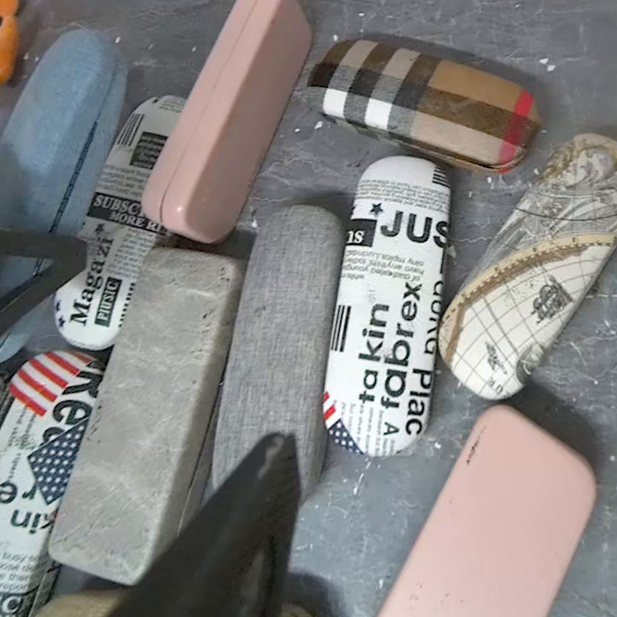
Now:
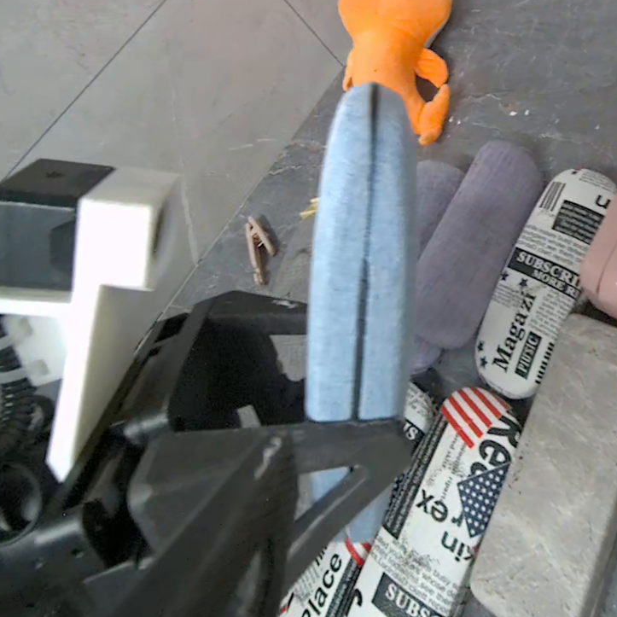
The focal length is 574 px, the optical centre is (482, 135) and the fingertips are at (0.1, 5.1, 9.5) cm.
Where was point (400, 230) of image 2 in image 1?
out of view
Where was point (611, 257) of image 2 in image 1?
[171, 182]
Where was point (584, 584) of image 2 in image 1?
[162, 502]
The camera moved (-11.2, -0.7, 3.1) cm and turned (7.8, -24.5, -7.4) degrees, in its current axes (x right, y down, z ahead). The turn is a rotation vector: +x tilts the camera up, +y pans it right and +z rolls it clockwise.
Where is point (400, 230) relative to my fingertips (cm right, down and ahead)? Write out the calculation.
Match in image 1: out of view, so can't triangulate
Estimated depth: about 18.3 cm
Right of the camera: about -2.6 cm
Down from the camera: about 2.8 cm
From the fingertips = (right, down, depth) - fingertips = (-2.6, 2.8, 18.3) - (0.1, 5.1, 9.5) = (-2.7, -2.3, 8.8) cm
Is that point where the fingertips would close? no
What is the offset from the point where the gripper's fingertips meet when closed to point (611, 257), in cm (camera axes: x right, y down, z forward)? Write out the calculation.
Match in image 1: (171, 182)
Lens distortion: small
Corrected for the turn = (171, 182) rotated by (-7.8, 24.5, 7.4) degrees = (432, 231)
Parallax in x = 432 - 611 = -179 px
Pixels from centre = 432 - 482 = -50 px
Depth = (focal length * move right - pixels from centre * move ahead) / parallax = (574 * (-11.2) - (-50) * 3.1) / (-179) = (-6428.8 - (-155)) / (-179) = -6273.8 / (-179) = 35.0 cm
Right of the camera: about 7.9 cm
Down from the camera: about 7.0 cm
From the fingertips = (right, down, depth) - fingertips = (7.9, 7.0, 35.0) - (0.1, 5.1, 9.5) = (7.8, 1.9, 25.5) cm
Is that point where the fingertips would close? no
